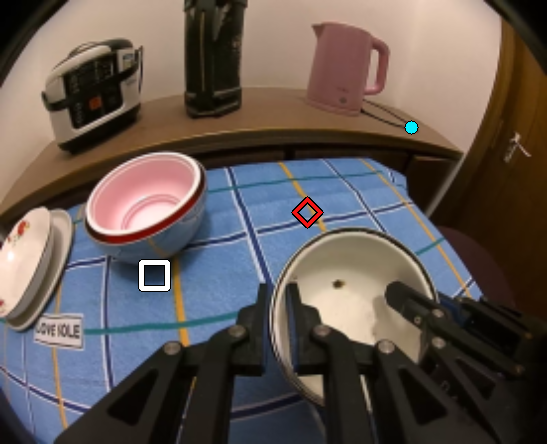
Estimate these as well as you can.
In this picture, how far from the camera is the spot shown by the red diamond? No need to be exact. Approx. 24 centimetres
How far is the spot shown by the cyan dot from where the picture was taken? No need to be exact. Approx. 47 centimetres
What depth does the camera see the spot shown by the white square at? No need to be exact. Approx. 17 centimetres
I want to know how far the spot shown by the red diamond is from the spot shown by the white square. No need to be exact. Approx. 18 centimetres
